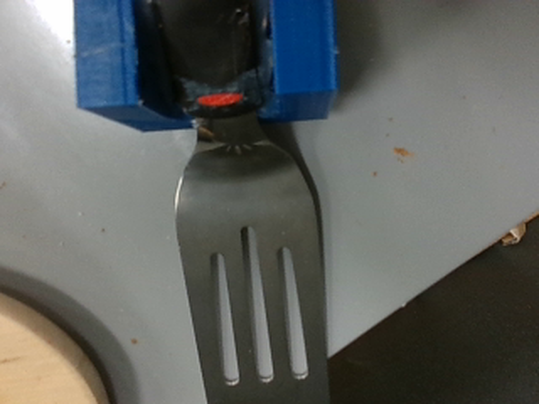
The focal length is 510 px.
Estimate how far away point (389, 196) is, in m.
0.155
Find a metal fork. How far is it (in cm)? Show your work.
Position in the image: (248, 224)
Endpoints: (184, 273), (319, 253)
Size in pixels = √((319 − 184)² + (273 − 253)²) = 136 px
Physical size ≈ 4.2 cm
Distance from the camera = focal length × physical size ÷ size in pixels = 510 × 4.2 ÷ 136 = 15.8 cm
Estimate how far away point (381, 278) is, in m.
0.164
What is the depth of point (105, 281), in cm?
16.4
